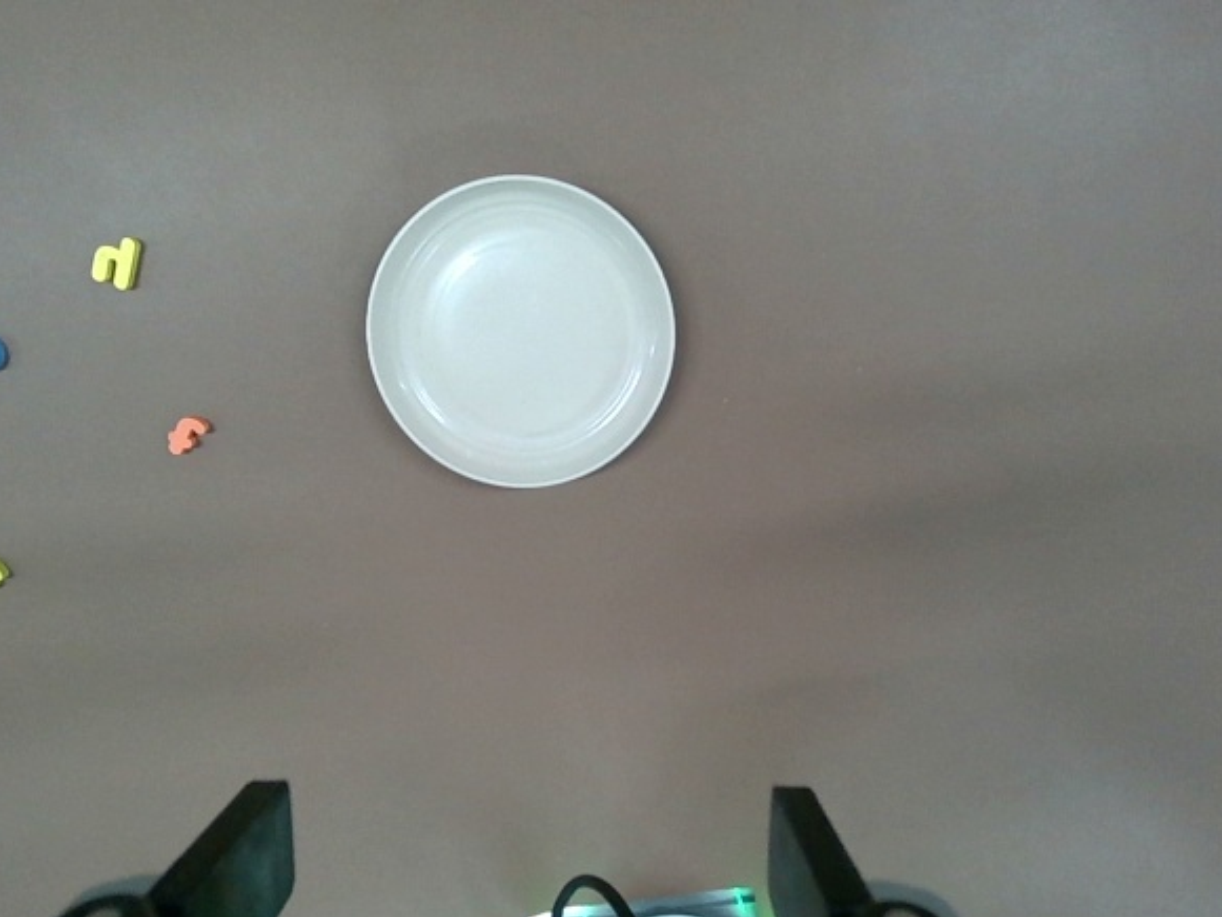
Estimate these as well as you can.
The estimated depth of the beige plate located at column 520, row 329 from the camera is 54 cm.
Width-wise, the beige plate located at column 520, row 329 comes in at 20 cm.
